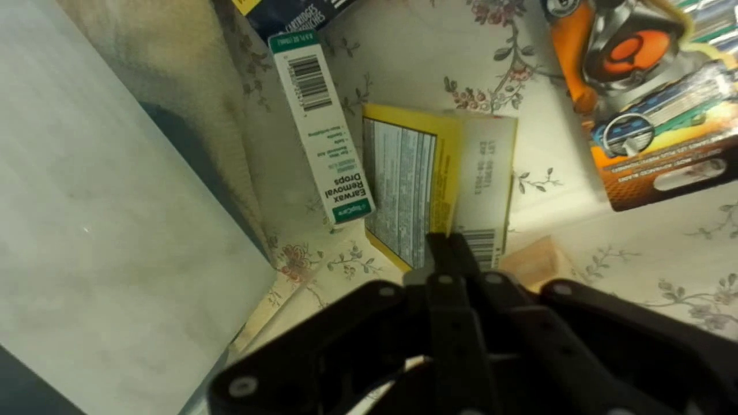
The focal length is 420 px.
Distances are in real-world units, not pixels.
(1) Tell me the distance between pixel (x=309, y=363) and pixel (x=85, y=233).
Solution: approximately 4.2 inches
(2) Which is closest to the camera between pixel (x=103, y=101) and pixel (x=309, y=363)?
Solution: pixel (x=309, y=363)
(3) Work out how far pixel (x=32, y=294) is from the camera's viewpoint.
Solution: approximately 5.2 inches
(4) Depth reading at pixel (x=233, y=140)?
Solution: approximately 11.0 inches
